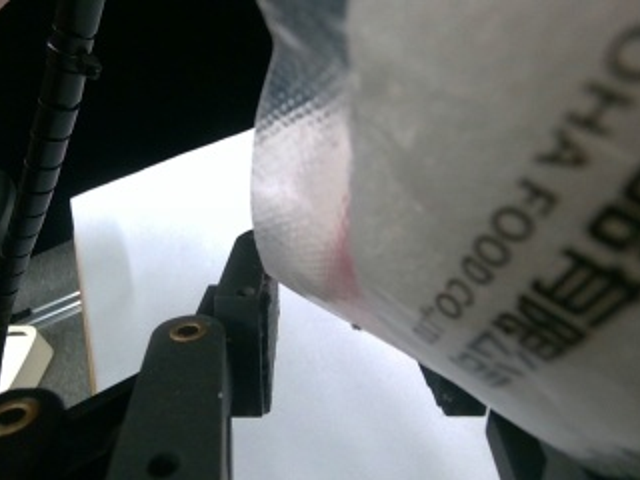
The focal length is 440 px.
distance camera the surface at (241, 267)
1: 19 mm
2: 55 mm
3: 95 mm
4: 32 mm
-> 3: 95 mm
distance camera the surface at (201, 411)
1: 60 mm
2: 100 mm
3: 36 mm
-> 1: 60 mm
distance camera the surface at (115, 301)
1: 290 mm
2: 448 mm
-> 1: 290 mm
